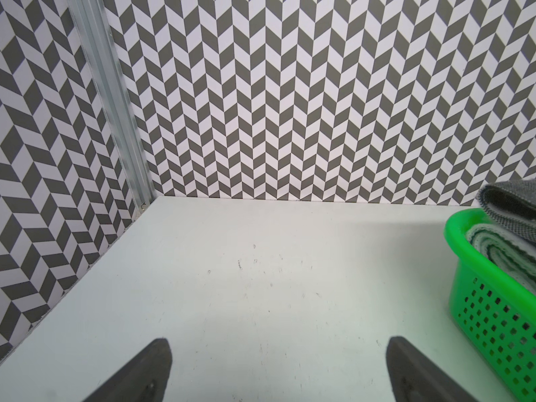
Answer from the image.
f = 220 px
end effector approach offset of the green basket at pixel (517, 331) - 0.05 metres.
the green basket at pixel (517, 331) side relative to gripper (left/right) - Right.
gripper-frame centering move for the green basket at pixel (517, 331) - Right by 0.21 metres; down by 0.08 metres.
